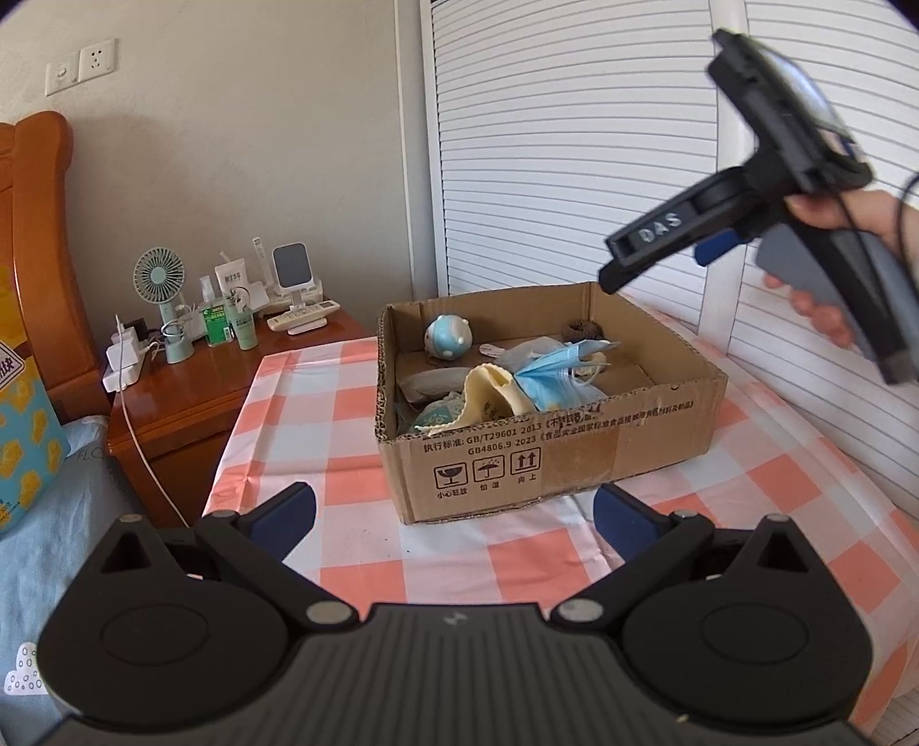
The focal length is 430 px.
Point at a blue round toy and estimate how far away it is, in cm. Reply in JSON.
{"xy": [448, 338], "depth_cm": 42.5}
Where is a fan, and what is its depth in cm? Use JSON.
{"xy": [158, 270], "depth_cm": 59.9}
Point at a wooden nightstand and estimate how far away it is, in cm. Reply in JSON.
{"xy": [183, 407], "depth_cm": 53.1}
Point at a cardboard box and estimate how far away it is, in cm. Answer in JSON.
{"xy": [655, 420], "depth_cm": 26.9}
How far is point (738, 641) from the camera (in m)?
0.044
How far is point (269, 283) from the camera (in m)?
0.827
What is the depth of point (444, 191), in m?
0.968
